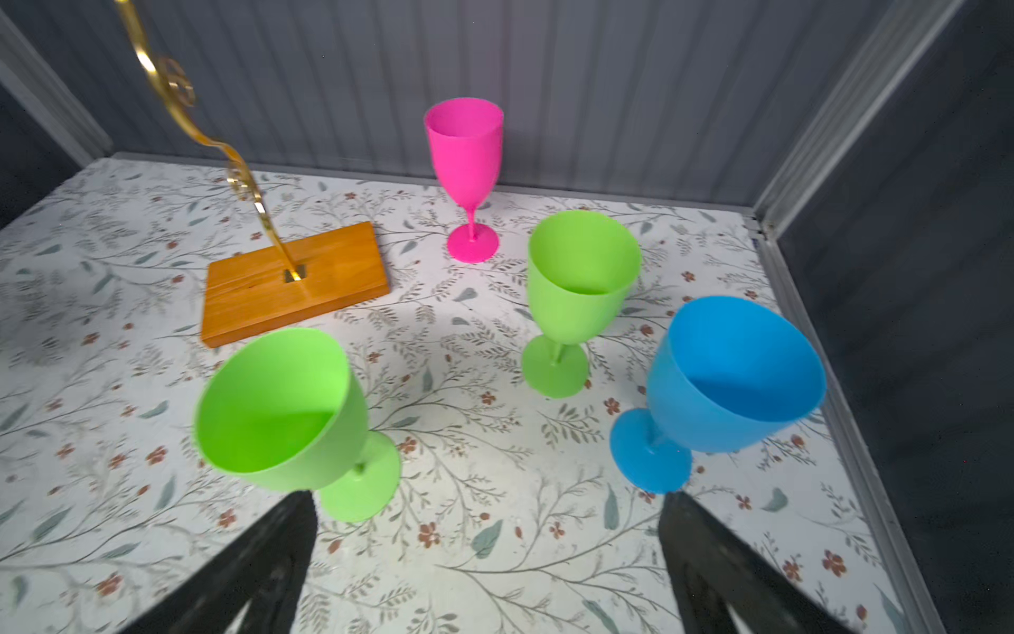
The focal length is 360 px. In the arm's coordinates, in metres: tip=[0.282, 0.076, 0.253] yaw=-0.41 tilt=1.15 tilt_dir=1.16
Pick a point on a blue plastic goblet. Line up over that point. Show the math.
Blue plastic goblet: pixel (737, 379)
Where the gripper would land: (486, 582)
Gap right in the picture ~ 0.183 m
Gap up in the picture ~ 0.105 m
Picture right, in the arm's axes = (cos(yaw), sin(yaw)) = (cos(-0.41), sin(-0.41)) = (0.917, -0.399)
Picture up, in the arm's axes = (-sin(yaw), cos(yaw)) = (0.399, 0.917)
Move = gap right * picture right + gap up * picture up = 0.183 * (0.917, -0.399) + 0.105 * (0.399, 0.917) = (0.210, 0.023) m
Goal = tip + move = (0.282, 0.076) + (0.210, 0.023) = (0.492, 0.099) m
Distance to move = sqrt(0.210**2 + 0.023**2) = 0.211 m
Lined up before moving (within 0.02 m)? 0.211 >= 0.02, so no
